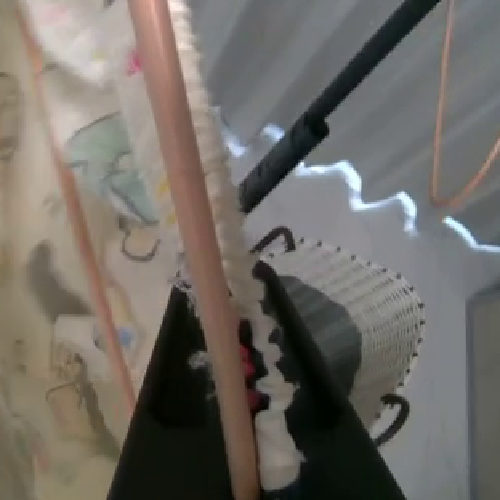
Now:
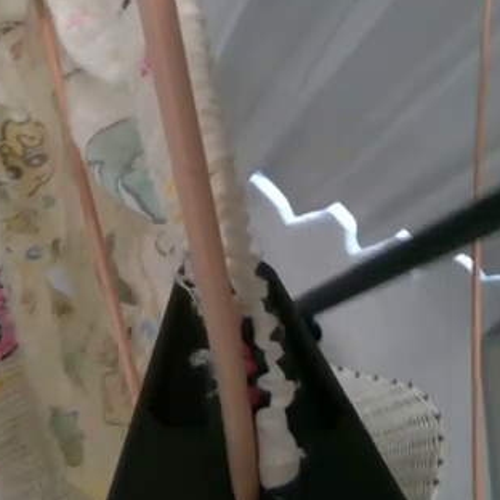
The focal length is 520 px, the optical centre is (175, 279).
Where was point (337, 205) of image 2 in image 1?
[344, 163]
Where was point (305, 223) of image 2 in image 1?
[312, 176]
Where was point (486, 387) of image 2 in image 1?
[469, 344]
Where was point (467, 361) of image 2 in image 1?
[453, 319]
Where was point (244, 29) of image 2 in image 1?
out of view
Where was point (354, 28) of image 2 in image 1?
out of view
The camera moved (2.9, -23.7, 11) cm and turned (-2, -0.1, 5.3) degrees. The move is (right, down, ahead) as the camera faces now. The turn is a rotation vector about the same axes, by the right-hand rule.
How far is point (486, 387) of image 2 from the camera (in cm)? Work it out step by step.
In image 1: (469, 344)
Lens distortion: too large to triangulate
Estimated depth: about 139.1 cm
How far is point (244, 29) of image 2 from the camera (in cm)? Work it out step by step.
In image 1: out of view, so can't triangulate
Estimated depth: about 86.4 cm
